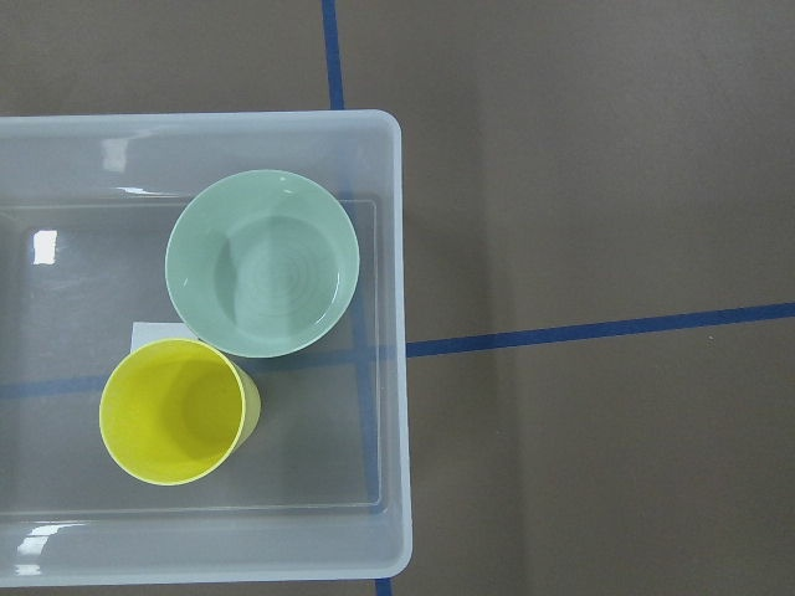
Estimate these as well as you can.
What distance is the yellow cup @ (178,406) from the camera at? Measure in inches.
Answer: It's roughly 14.7 in from the lens.
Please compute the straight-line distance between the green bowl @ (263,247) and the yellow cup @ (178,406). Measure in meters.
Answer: Roughly 0.120 m in a straight line.
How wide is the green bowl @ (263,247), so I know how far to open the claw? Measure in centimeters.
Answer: About 12.3 cm, judging by the image.
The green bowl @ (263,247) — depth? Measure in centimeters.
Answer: The green bowl @ (263,247) sits about 40.4 cm away.
